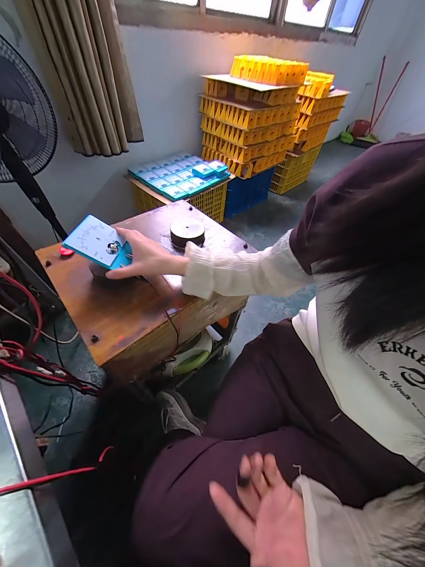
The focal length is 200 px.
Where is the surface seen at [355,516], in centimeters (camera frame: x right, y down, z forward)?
(19.2, 31.2, 26.4)

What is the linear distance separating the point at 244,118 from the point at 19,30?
979 mm

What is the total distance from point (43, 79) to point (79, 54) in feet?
0.566

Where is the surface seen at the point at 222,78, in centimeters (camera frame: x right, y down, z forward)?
(5.8, -114.0, 109.7)

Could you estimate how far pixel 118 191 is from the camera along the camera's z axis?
130.2cm

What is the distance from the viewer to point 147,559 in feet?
0.835

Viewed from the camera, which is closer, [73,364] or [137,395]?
[137,395]

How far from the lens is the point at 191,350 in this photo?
75.4 centimetres

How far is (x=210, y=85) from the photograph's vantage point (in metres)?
1.184

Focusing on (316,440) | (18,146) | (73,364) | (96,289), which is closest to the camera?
(316,440)

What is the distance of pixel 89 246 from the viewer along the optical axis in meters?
0.371

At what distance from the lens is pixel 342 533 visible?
0.249 metres

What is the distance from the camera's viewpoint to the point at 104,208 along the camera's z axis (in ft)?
4.504

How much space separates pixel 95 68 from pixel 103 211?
0.763m

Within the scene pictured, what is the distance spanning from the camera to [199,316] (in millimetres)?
513

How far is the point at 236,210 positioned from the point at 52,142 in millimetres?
1255

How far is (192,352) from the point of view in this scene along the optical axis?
29.61 inches

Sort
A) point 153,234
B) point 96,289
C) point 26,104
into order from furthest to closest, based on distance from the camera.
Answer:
point 26,104
point 153,234
point 96,289

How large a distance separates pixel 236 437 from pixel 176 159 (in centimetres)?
151.7

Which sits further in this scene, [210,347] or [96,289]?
[210,347]

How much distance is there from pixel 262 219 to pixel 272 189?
36.7cm

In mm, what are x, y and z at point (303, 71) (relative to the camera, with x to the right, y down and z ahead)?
(532, -1235, 1153)

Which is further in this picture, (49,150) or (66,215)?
(66,215)
